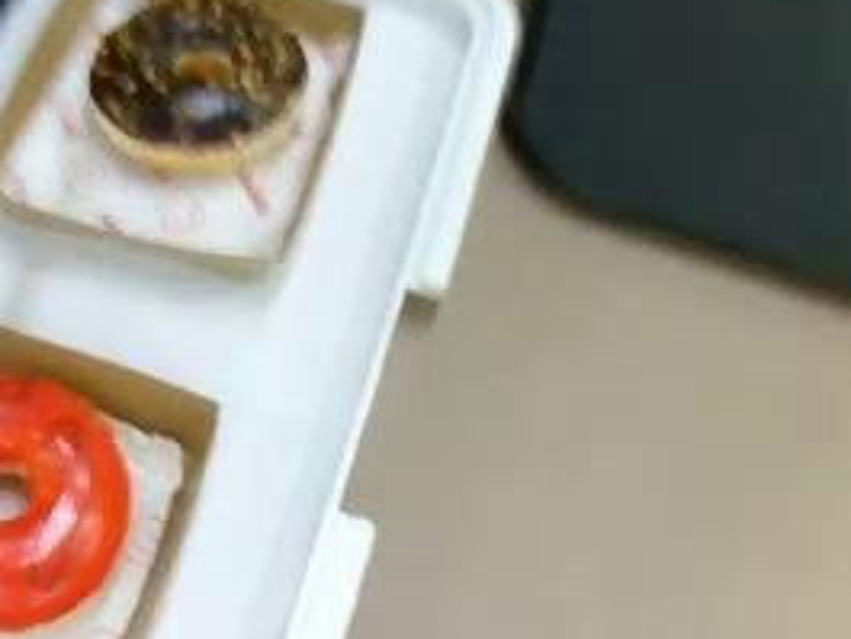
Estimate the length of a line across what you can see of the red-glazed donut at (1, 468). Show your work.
Real size ≈ 8.9 cm
Opposite edges: (1, 374), (1, 630)
Apparent size = 630 - 374 = 256 px
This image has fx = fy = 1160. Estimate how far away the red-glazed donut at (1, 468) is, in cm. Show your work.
Depth = focal length · real size / apparent size = 1160 · 8.9 / 256 = 40.3 cm
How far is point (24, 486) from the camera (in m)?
0.409
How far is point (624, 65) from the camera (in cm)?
53.6
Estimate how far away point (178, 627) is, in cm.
40.0
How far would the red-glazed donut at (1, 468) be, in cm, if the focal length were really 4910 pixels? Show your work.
Depth = focal length · real size / apparent size = 4910 · 8.9 / 256 = 170.7 cm
